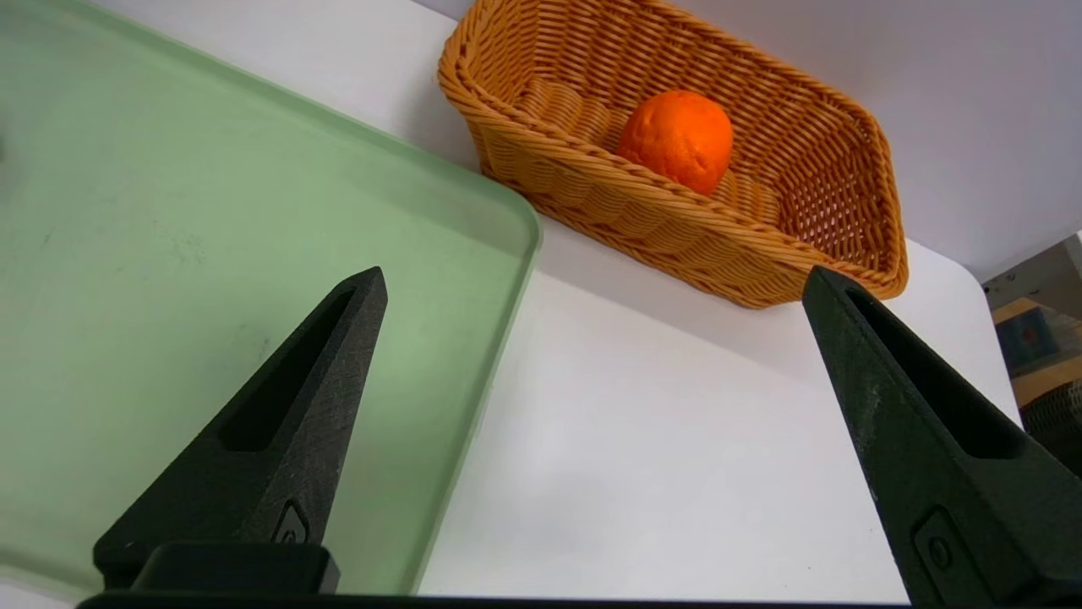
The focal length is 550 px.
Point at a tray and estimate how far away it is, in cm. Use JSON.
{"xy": [204, 195], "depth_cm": 29.4}
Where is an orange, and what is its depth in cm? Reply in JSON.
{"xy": [678, 129], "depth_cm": 33.1}
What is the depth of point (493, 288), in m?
0.323
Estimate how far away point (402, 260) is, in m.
0.313
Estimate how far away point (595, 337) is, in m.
0.331
